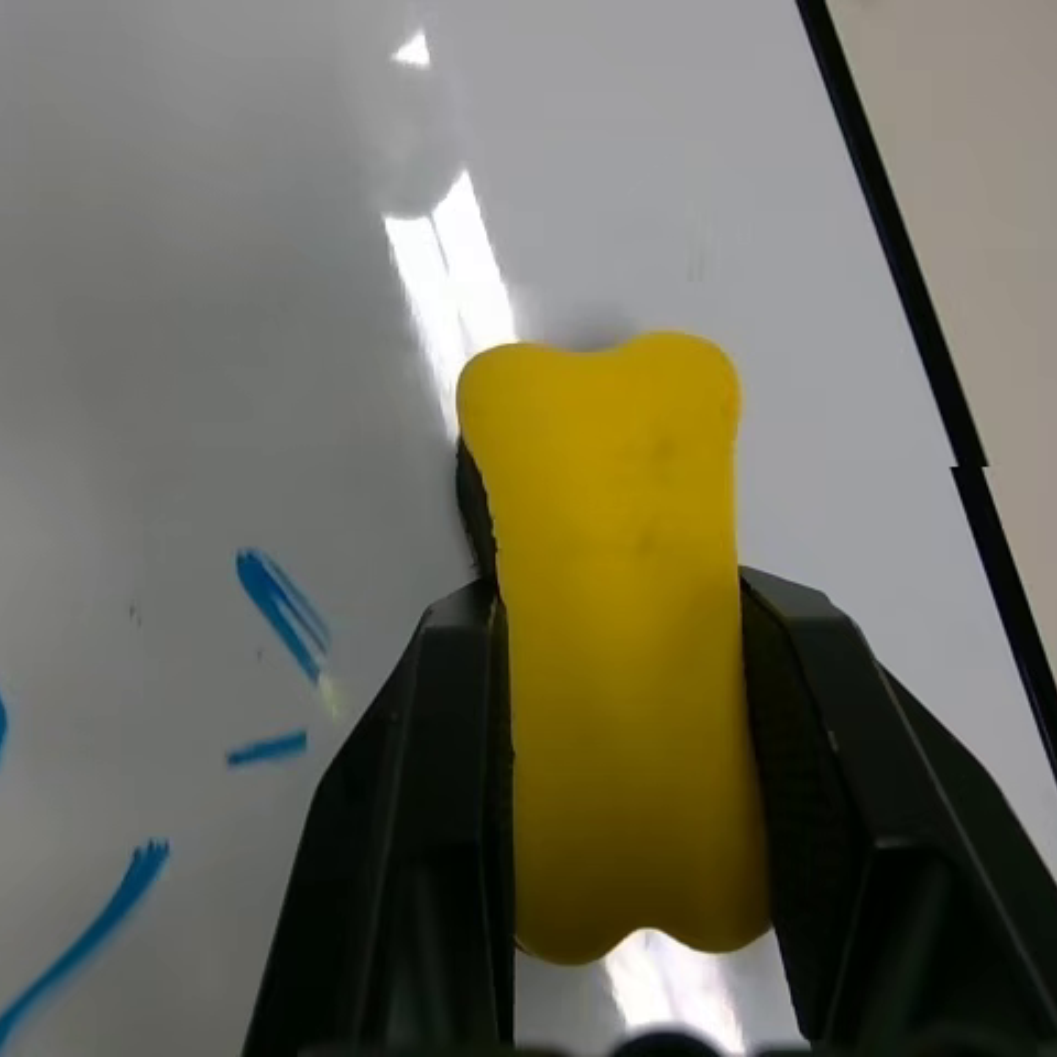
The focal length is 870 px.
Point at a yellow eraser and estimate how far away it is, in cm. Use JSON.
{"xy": [611, 505], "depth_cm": 8.9}
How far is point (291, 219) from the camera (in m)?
0.112
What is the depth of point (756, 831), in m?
0.083
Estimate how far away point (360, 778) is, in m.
0.068
